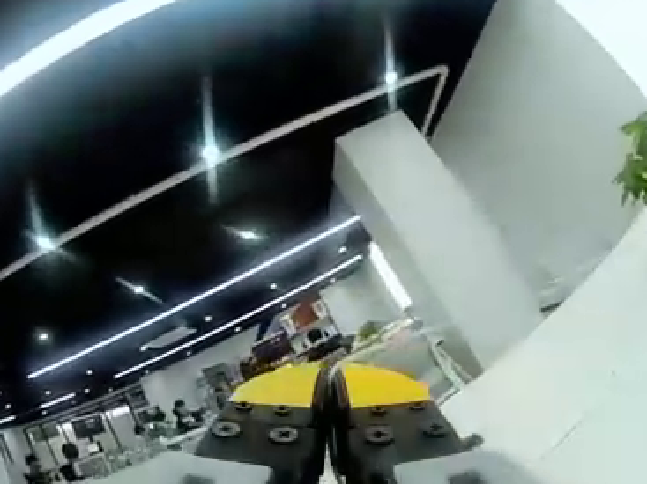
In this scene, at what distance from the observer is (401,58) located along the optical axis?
2.88 m

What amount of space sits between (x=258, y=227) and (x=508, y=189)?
281.9 cm

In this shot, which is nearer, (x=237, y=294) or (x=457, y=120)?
(x=457, y=120)

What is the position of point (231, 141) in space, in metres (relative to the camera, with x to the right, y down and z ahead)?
(-0.744, -0.800, 2.876)

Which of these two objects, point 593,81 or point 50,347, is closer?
point 593,81

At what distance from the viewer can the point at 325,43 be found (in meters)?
2.42

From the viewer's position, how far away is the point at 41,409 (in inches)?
149.52

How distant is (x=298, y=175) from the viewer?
3.87m

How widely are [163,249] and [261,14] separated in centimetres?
267.7

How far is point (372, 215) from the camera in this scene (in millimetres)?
3239

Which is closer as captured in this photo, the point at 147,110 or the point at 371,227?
the point at 147,110

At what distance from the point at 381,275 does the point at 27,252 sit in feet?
13.55

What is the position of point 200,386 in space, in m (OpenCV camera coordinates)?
(-1.766, 2.138, 4.948)

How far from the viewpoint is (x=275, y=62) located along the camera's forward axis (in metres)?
2.39

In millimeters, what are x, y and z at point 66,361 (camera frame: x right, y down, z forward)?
(-3687, 1864, 4283)

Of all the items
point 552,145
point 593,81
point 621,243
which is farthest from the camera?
point 552,145

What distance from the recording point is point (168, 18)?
1.70 metres

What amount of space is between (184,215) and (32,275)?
5.857 feet

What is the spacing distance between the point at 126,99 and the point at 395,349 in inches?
92.31

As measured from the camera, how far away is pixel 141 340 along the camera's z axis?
499.8cm

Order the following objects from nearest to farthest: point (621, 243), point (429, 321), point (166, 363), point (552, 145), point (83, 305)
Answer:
point (621, 243), point (552, 145), point (429, 321), point (83, 305), point (166, 363)

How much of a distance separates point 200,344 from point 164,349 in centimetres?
55.5

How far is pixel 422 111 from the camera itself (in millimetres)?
3748
